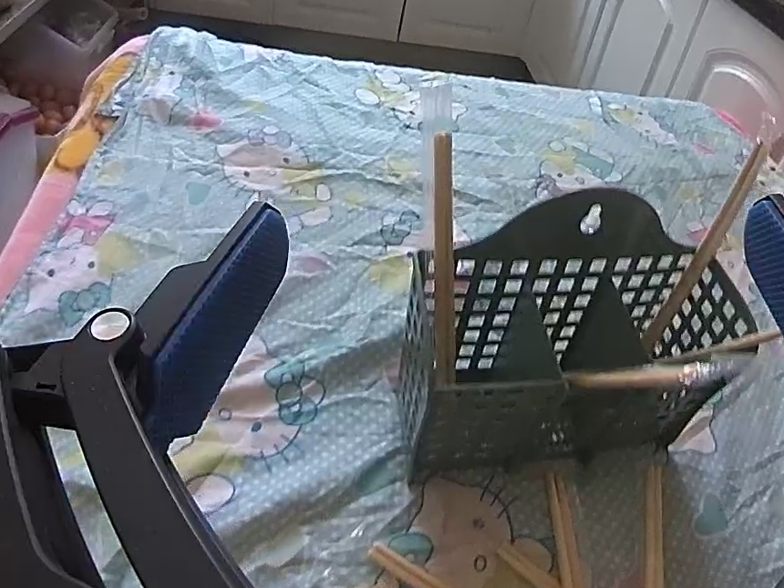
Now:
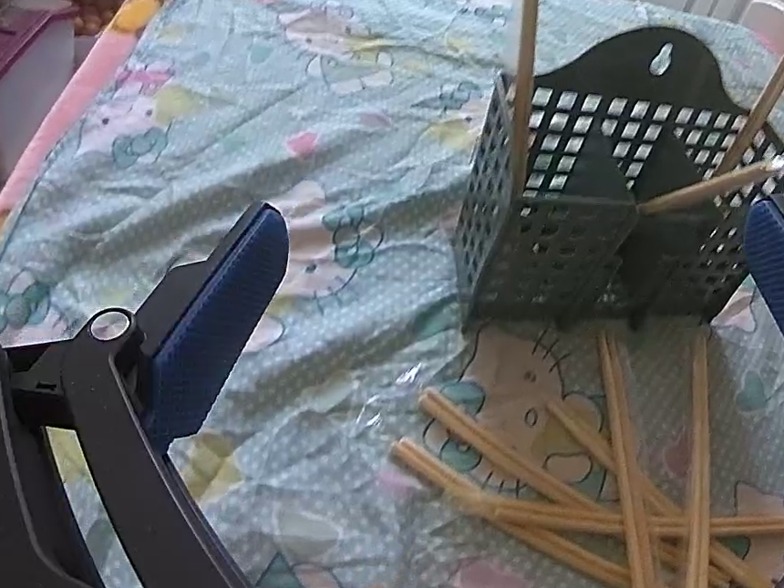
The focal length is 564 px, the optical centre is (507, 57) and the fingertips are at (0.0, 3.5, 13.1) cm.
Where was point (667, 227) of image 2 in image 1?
[602, 390]
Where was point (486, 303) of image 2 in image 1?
[427, 459]
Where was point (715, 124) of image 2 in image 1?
[657, 266]
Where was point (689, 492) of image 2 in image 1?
out of view
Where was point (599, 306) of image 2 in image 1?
[547, 448]
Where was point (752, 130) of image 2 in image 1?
[698, 269]
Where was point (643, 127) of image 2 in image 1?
[578, 280]
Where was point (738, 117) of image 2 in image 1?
[683, 256]
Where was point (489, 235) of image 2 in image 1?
[419, 407]
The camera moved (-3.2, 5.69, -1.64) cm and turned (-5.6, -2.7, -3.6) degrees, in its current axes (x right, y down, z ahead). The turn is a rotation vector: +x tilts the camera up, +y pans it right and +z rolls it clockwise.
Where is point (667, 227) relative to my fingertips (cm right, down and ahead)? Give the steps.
In image 1: (602, 390)
Lens distortion: too large to triangulate
Depth by eye ≈ 26.4 cm
Right of the camera ≈ 8.0 cm
Down from the camera ≈ 8.5 cm
From the fingertips = (right, down, depth) − fingertips = (8.0, 8.5, 26.4) − (0.0, 3.5, 13.1) = (8.0, 5.0, 13.3) cm
Between the fingers? no
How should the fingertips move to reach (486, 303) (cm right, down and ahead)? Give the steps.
In image 1: (427, 459)
Lens distortion: too large to triangulate
Depth by eye ≈ 27.9 cm
Right of the camera ≈ -1.1 cm
Down from the camera ≈ 13.0 cm
From the fingertips = (right, down, depth) − fingertips = (-1.1, 13.0, 27.9) − (0.0, 3.5, 13.1) = (-1.1, 9.5, 14.8) cm
Between the fingers? no
